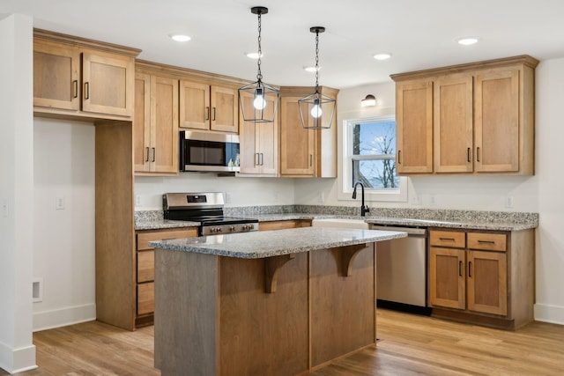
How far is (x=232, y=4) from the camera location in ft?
11.2

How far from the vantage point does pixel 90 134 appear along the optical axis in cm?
492

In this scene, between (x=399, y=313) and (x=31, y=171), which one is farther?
(x=399, y=313)

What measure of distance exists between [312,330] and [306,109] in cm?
318

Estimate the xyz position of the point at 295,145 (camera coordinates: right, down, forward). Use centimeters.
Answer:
(16, -49, 622)

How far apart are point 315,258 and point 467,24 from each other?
197 centimetres

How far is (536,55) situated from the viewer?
4.72 metres

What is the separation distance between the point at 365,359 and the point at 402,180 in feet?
8.17

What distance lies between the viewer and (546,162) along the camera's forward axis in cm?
485

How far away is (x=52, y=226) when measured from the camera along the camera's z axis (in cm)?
467

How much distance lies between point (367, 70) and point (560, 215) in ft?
7.25

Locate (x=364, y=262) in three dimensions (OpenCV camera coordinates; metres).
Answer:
(0.61, 0.56, 4.03)

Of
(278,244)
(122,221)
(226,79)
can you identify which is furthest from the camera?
(226,79)

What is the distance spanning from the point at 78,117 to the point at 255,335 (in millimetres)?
2423

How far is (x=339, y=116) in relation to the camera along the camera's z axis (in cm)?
637

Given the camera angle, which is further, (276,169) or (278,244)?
(276,169)

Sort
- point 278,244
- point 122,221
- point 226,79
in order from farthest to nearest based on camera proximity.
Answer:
point 226,79, point 122,221, point 278,244

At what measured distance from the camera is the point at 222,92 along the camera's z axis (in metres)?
5.59

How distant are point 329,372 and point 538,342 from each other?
5.94 feet

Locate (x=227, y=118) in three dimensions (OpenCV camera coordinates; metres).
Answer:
(-0.56, -0.72, 5.64)

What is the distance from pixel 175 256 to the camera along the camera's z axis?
3.19 metres

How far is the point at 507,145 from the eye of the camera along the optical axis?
4812 mm

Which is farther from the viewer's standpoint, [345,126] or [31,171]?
[345,126]
